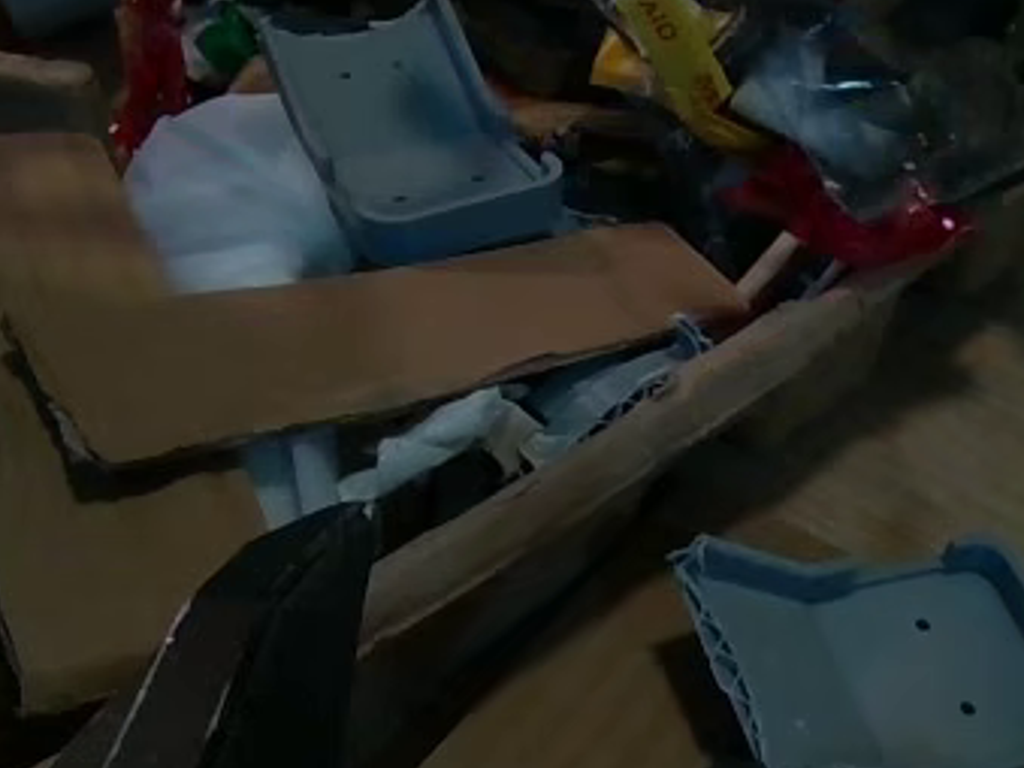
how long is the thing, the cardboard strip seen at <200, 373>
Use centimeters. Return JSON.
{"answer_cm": 12.1}
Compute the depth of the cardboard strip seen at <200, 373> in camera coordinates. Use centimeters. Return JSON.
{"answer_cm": 18.3}
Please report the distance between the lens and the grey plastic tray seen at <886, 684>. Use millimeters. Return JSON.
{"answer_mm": 227}
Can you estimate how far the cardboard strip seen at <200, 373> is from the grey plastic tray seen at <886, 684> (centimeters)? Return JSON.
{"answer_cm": 13.4}
